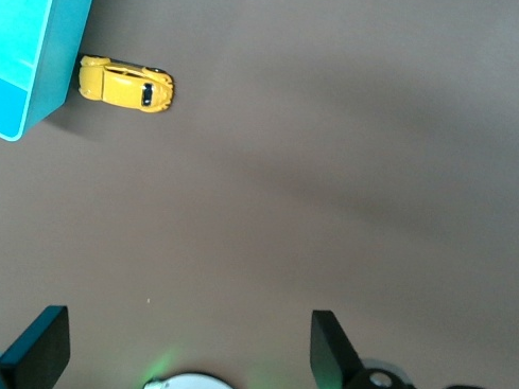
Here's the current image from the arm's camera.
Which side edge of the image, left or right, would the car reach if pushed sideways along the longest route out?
right
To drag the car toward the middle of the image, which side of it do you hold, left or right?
right
